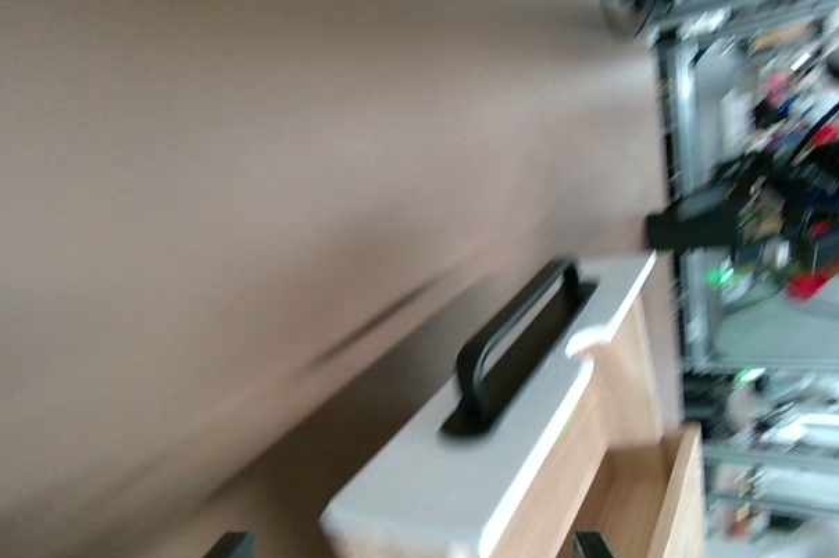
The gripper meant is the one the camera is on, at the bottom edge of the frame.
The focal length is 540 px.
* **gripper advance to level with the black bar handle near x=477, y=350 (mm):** 115
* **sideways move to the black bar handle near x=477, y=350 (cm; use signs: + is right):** 2.4
